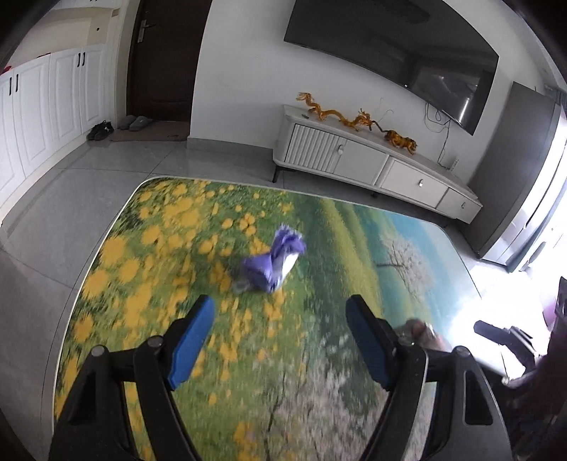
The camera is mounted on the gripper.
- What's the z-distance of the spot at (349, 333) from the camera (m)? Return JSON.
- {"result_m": 0.186}
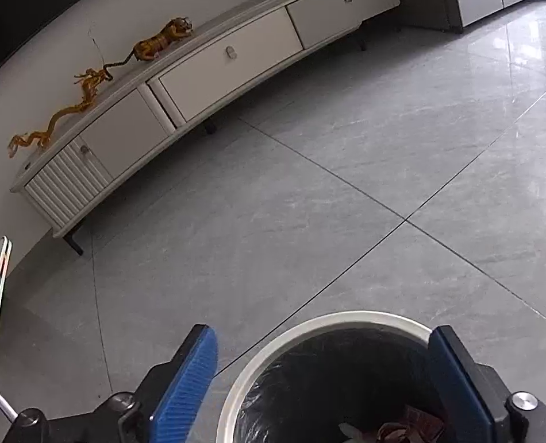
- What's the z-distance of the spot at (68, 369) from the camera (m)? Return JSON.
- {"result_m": 0.882}
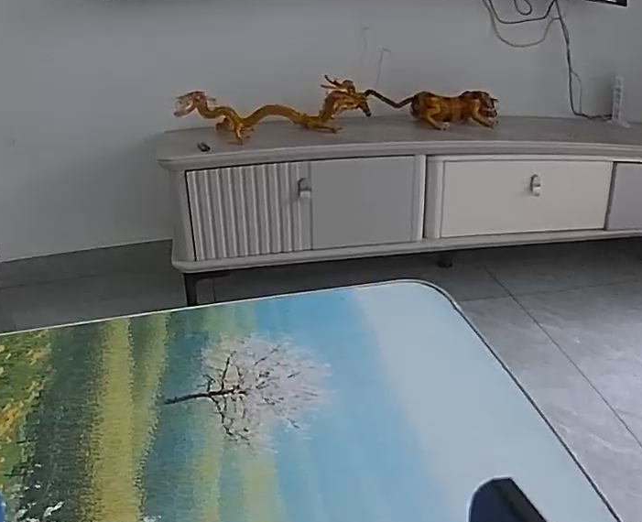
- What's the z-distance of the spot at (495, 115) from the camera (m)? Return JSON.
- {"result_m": 1.528}
